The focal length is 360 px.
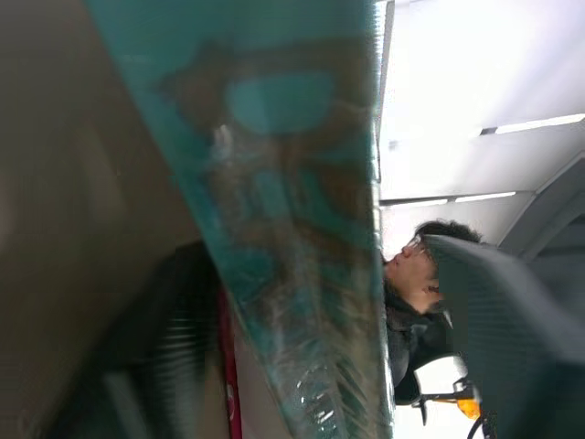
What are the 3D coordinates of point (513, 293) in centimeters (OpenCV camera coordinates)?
(4.1, 1.4, 6.7)

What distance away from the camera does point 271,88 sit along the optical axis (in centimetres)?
6.1

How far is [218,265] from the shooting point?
0.237 feet

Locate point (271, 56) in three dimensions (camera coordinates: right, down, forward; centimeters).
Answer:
(-0.3, -2.7, 5.8)

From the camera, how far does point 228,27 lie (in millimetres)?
56

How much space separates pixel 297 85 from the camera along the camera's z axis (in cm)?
6.0

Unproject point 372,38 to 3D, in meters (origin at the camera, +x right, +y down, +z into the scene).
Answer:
(0.013, -0.030, 0.059)

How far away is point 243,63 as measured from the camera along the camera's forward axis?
59mm

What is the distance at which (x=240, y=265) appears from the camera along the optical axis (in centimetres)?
7.2

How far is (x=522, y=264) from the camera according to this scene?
7.2 centimetres

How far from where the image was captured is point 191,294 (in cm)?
7.2

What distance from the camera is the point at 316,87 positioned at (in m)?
0.061
